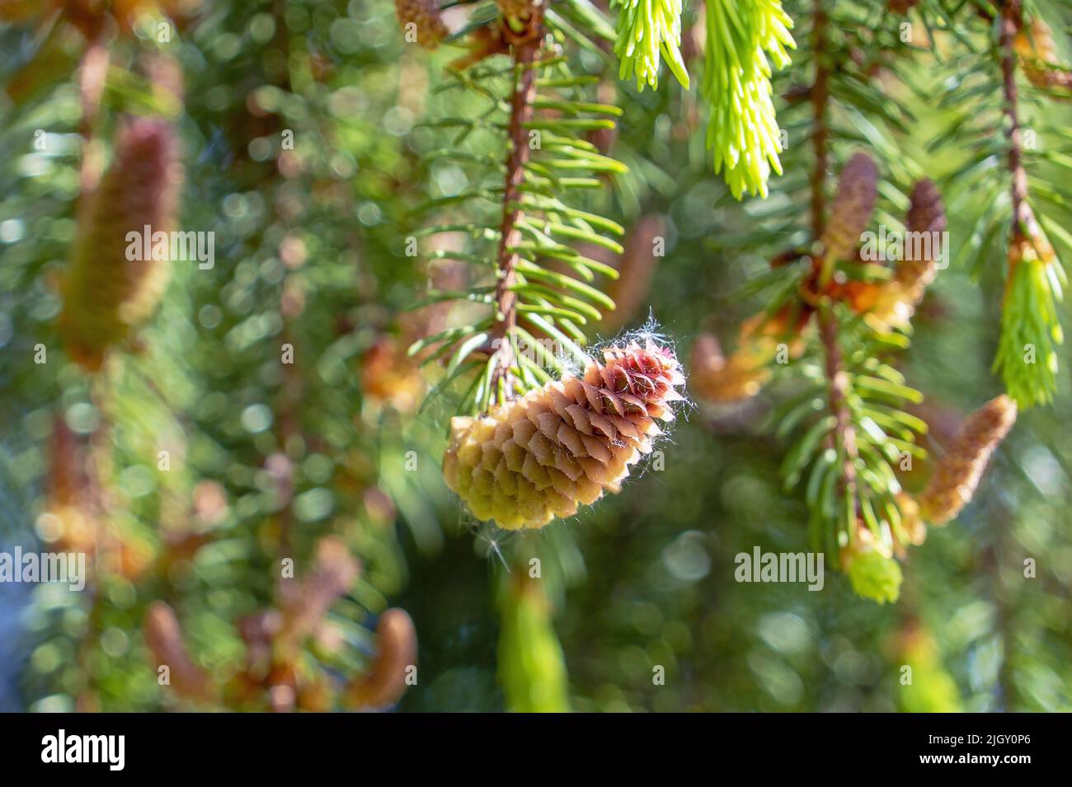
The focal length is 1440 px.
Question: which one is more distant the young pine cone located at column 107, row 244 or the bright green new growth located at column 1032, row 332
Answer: the young pine cone

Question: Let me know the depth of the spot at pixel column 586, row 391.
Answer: 23.0 centimeters

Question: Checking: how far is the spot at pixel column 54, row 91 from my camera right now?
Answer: 37.8 centimeters

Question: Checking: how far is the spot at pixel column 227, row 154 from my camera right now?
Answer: 41.7 centimeters

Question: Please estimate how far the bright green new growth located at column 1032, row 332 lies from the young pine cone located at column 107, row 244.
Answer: 20.4 centimeters

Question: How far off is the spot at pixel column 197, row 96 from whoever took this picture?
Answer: 41.1 centimeters

